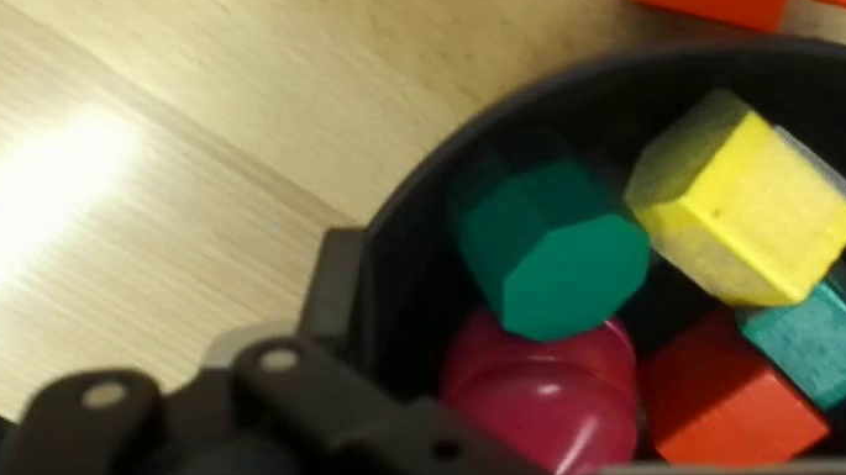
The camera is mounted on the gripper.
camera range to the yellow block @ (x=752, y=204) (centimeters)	20
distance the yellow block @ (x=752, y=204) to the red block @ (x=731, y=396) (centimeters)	6
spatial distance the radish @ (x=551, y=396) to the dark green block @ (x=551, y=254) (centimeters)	4
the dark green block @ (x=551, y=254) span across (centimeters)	4
